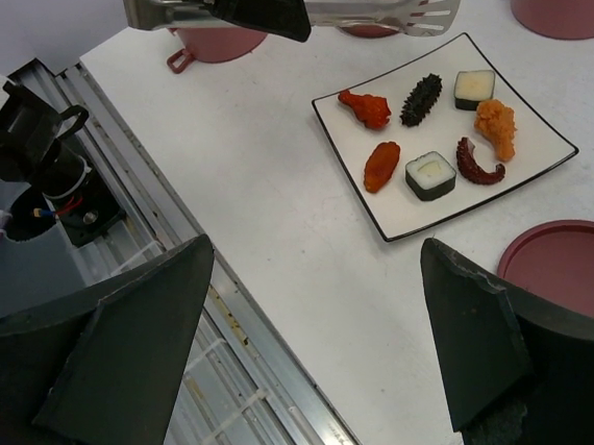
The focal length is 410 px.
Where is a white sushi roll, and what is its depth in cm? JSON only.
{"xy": [430, 174], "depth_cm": 41.0}
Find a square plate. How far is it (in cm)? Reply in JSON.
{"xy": [398, 215], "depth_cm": 41.5}
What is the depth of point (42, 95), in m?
0.667
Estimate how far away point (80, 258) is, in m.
0.483
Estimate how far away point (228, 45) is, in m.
0.590
